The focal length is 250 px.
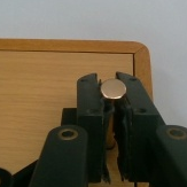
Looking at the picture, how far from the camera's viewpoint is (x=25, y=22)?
7.67 inches

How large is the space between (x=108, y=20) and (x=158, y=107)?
8.4cm

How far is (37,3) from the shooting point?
0.676ft

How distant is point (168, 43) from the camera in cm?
18.7

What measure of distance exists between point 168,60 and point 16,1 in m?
0.133

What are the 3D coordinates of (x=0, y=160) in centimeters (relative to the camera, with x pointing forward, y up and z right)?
(9.8, -2.6, -3.7)

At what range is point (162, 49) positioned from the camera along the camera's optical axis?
0.184 metres

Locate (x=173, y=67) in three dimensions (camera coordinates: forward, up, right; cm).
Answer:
(17.6, 1.9, 5.6)

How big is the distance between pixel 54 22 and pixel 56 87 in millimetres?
90

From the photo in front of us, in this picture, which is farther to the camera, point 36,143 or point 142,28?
point 142,28

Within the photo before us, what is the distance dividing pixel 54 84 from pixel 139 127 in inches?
2.51

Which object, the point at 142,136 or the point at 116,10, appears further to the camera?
the point at 116,10

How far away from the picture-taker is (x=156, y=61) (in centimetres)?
17.8

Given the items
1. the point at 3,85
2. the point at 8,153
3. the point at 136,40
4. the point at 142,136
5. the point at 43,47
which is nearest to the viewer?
the point at 142,136

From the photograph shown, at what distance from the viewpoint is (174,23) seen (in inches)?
7.81

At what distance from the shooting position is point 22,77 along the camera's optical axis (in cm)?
12.8

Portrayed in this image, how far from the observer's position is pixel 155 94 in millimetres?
164

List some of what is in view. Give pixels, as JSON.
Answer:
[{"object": "small copper-coloured pin", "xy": [114, 91]}]
